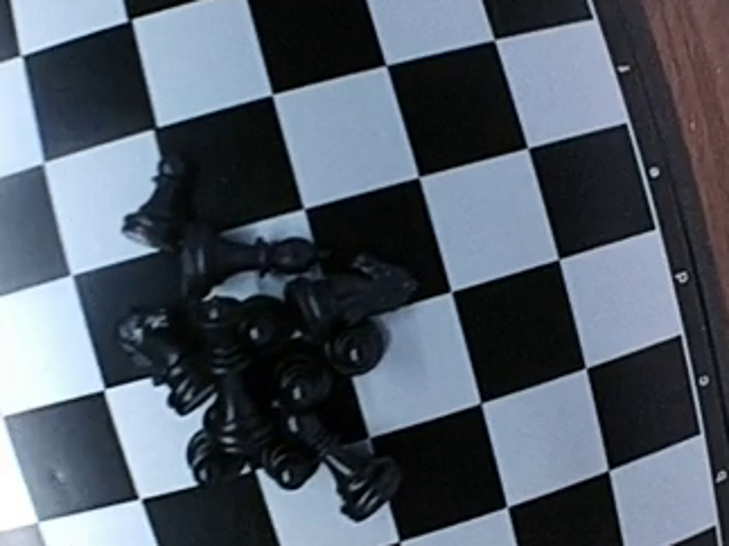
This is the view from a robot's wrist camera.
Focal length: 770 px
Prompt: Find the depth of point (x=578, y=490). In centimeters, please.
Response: about 20.8 cm

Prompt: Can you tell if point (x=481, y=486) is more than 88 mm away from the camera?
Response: yes

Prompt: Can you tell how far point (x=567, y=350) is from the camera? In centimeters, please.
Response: about 20.7 cm

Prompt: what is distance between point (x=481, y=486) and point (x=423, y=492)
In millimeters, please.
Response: about 17 mm

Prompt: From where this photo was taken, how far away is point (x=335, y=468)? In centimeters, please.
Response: about 18.9 cm

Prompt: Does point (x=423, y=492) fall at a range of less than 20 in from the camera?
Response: yes

